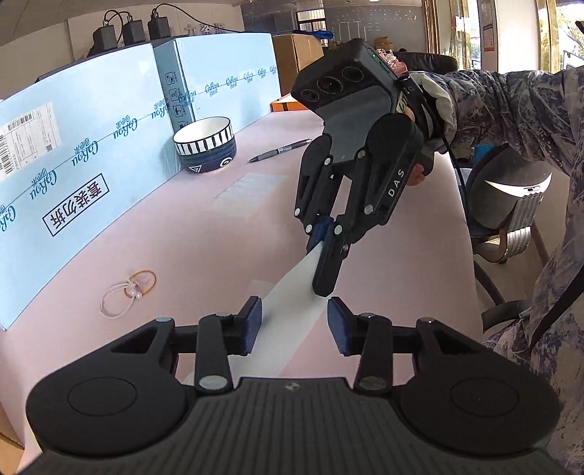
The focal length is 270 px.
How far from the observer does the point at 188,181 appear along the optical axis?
47.3 centimetres

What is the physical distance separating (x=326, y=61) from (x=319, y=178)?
102 mm

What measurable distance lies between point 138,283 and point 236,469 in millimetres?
292

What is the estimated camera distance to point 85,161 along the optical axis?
33.1 cm

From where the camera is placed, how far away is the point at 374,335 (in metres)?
0.09

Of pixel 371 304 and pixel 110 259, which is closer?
pixel 371 304

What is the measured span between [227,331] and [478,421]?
0.09 metres

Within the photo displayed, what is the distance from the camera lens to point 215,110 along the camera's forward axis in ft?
1.92

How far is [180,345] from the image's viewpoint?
9.4 centimetres

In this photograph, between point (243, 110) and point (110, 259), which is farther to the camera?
point (243, 110)

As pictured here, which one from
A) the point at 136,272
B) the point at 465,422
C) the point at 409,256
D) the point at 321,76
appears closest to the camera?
the point at 465,422

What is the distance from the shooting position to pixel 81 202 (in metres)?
0.34

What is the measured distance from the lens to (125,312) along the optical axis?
240 millimetres

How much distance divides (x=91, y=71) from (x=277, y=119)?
0.54 meters

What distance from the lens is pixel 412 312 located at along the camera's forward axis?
20.5 centimetres

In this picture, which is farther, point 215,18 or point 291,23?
point 291,23

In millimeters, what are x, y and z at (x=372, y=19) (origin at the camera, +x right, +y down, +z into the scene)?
(1856, -5103, 4666)

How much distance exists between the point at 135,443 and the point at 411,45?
6.72 meters

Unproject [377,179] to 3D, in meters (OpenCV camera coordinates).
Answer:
(0.059, -0.040, 0.179)

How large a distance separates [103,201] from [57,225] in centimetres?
9.6

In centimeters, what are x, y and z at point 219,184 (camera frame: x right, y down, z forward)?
(-12.2, -8.9, 43.9)

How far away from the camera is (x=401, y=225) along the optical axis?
11.49 inches

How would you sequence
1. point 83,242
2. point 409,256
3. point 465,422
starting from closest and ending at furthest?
point 465,422, point 409,256, point 83,242
